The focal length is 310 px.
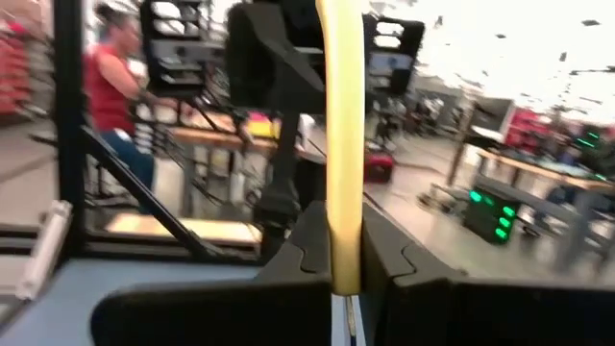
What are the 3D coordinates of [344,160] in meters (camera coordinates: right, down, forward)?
(0.010, -0.003, 0.087)

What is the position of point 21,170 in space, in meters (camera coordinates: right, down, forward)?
(-2.914, -0.006, 3.162)

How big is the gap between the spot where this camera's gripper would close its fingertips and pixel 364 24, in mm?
142

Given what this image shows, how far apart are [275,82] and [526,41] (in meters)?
5.248

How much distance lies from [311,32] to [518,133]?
4.203m

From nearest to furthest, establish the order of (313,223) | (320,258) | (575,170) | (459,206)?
(320,258) → (313,223) → (575,170) → (459,206)

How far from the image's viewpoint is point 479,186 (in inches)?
134.85

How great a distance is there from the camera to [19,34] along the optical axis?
165.76 inches

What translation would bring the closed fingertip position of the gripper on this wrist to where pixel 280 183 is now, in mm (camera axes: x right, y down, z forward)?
(-62, 4, 491)

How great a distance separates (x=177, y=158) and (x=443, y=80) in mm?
4054

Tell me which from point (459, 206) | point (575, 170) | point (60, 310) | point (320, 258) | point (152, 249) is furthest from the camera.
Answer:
point (459, 206)

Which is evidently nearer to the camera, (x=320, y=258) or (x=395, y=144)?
(x=320, y=258)

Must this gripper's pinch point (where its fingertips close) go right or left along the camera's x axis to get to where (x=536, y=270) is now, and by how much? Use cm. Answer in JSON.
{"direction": "right", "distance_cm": 199.8}

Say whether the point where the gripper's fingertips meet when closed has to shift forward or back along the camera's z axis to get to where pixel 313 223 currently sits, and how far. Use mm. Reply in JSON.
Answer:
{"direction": "back", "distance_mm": 21}

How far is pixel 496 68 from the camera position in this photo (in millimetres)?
4341

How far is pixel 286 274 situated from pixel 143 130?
2.376 m

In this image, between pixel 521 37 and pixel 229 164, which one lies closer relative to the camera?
pixel 229 164

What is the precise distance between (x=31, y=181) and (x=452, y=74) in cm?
526.5

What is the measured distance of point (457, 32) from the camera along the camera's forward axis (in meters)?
4.432

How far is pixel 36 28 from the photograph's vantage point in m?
4.298

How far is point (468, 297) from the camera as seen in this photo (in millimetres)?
40

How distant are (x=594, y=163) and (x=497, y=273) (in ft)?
4.673

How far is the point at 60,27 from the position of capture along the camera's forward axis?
0.465m

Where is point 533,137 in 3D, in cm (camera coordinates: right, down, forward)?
(252.7, -37.1, 345.0)

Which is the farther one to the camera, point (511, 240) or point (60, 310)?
point (511, 240)

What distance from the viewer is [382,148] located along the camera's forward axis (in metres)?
5.044

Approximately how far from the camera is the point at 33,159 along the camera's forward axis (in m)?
3.497
